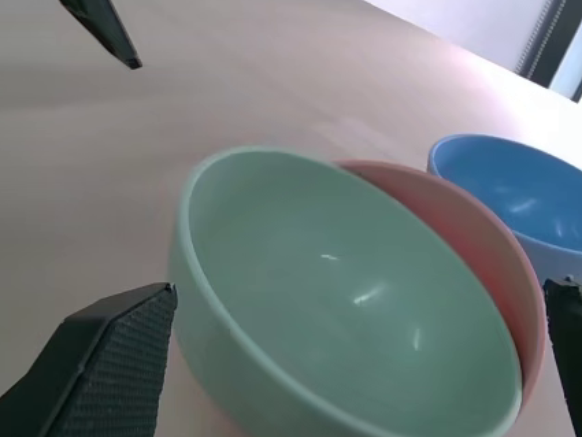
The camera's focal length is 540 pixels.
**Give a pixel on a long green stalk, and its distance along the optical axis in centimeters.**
I don't see any long green stalk in this image.

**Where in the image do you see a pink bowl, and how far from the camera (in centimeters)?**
<499, 271>, 22.9 cm

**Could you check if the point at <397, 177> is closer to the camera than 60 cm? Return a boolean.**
true

